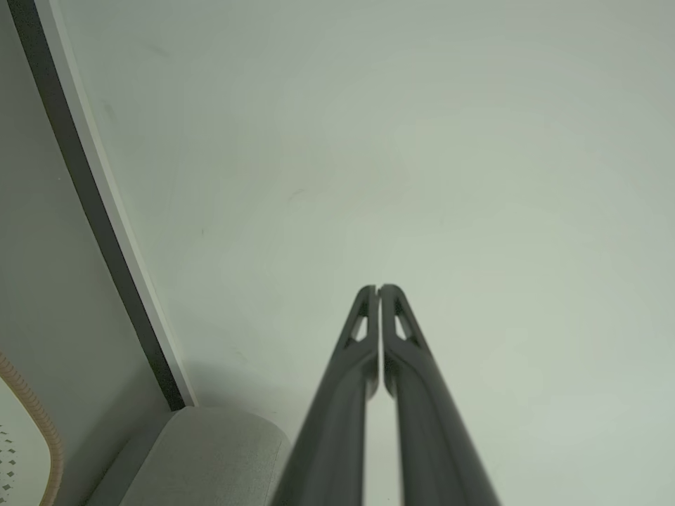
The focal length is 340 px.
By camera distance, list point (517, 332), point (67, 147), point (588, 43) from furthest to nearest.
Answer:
point (517, 332), point (67, 147), point (588, 43)

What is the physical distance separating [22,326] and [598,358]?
1.03 metres

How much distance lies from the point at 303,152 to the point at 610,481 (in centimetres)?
121.1

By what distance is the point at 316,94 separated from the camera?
0.51m

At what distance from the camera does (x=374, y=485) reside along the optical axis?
2.998 feet

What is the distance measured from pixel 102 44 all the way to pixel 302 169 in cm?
32.1

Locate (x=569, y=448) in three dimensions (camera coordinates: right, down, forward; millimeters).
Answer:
(605, 514, 806)

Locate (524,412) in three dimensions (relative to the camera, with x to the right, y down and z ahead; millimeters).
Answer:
(446, 381, 758)

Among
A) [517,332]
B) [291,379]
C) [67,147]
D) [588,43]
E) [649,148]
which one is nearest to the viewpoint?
[588,43]

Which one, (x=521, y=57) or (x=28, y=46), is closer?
(x=521, y=57)

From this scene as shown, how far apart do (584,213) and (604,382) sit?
0.43 m

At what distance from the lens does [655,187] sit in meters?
0.50

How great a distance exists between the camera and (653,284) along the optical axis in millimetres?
575

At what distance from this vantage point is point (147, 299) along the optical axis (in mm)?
698

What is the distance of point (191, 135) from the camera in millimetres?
553

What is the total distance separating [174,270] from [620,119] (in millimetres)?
786

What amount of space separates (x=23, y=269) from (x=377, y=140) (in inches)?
21.56

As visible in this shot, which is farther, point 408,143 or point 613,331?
point 613,331

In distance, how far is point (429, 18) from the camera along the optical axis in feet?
1.46

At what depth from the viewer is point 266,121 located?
1.742 feet

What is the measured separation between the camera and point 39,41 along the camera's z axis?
1.664 ft

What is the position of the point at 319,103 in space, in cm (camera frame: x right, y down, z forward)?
(-2.5, -21.7, 51.0)

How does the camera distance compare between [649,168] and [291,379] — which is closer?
[649,168]
